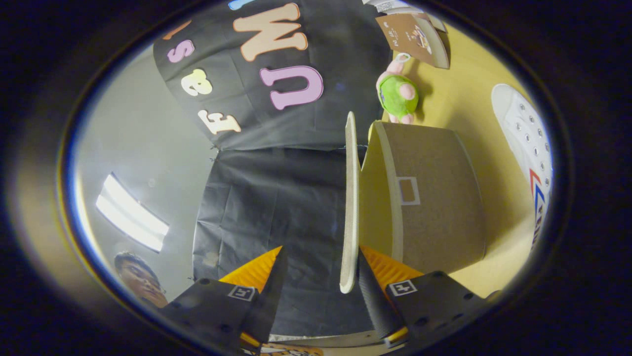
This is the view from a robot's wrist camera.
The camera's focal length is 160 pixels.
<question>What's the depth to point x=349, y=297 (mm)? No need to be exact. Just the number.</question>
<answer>658</answer>
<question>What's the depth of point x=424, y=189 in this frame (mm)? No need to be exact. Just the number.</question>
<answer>169</answer>
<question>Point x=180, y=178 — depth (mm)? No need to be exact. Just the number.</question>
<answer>1034</answer>
